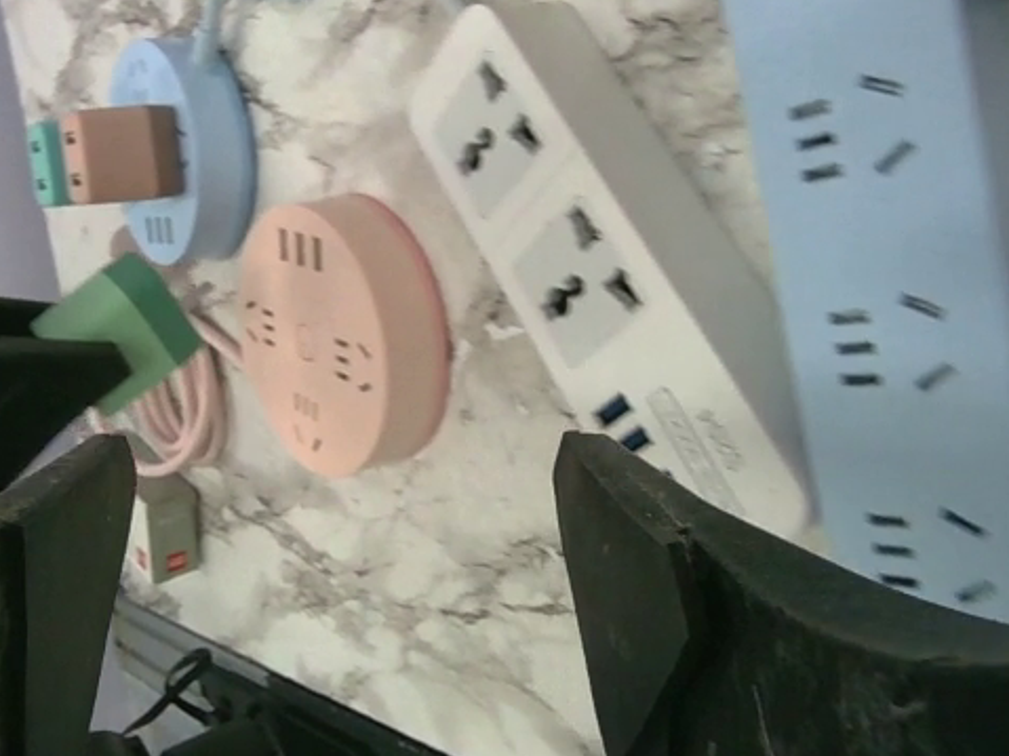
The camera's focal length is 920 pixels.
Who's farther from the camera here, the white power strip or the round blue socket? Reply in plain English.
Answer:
Seen from the camera, of the white power strip and the round blue socket the further one is the round blue socket.
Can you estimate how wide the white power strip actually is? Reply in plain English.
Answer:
The physical width of the white power strip comes out to 5.6 centimetres.
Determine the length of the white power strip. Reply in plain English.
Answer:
The real-world length of the white power strip comes to approximately 15.6 centimetres.
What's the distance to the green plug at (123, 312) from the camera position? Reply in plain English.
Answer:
The distance between the lens and the green plug at (123, 312) is 31.1 centimetres.
